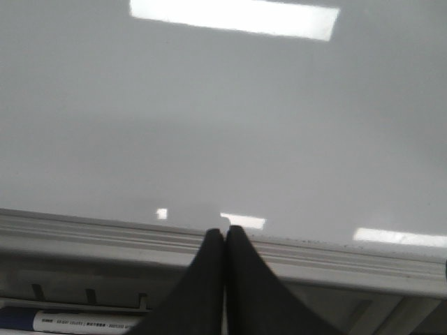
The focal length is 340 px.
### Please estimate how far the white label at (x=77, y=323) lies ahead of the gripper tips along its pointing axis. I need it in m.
Looks like 0.108 meters.

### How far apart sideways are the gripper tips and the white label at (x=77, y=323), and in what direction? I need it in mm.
Roughly 114 millimeters to the left.

